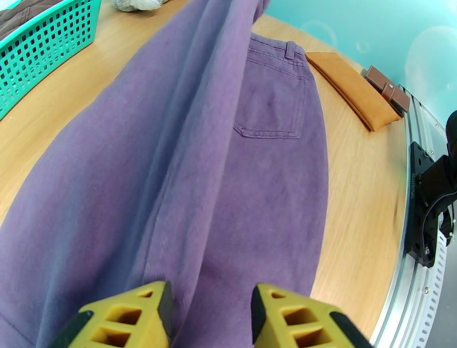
**Question:** Quick one: lateral offset from the jaws to the basket at column 53, row 36, in cm? Return JSON. Use signs: + is left.
**Answer:** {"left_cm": 21.3}

**Question:** What is the remaining forward travel for the fingers to reach the basket at column 53, row 36, in cm? Return JSON.
**Answer:** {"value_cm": 21.7}

**Question:** find the forward offset of the purple fabric at column 233, row 186 from the fingertips along the approach axis
Report lengths in cm. Return JSON.
**Answer:** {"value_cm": 11.3}

